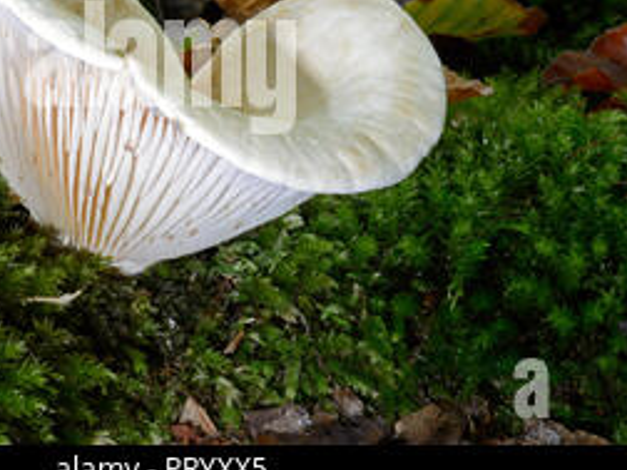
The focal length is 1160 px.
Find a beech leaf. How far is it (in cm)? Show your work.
Pixel: (473, 13)
Edge pixels: (404, 6), (546, 18)
Size in pixels = sqrt((546 - 404)^2 + (18 - 6)^2) = 143 px
Real size: about 4.4 cm
Distance = focal length * real size / size in pixels = 1160 * 4.4 / 143 = 35.7 cm
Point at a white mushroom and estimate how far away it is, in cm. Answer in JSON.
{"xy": [157, 120], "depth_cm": 24.5}
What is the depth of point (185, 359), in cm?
29.1
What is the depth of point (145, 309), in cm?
29.3
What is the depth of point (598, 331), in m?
0.29
